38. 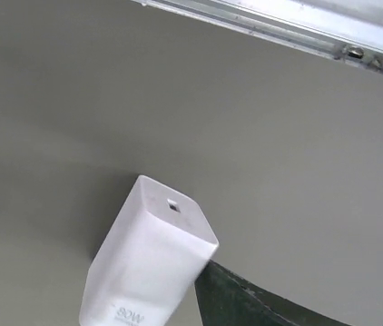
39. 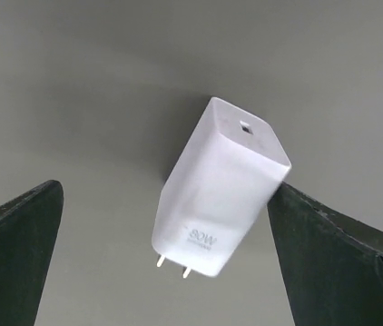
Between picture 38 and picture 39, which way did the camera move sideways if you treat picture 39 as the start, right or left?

right

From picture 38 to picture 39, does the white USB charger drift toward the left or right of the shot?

right

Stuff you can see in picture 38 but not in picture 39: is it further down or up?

up

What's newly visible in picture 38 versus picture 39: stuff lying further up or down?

up

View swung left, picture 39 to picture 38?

no

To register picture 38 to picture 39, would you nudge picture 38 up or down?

up

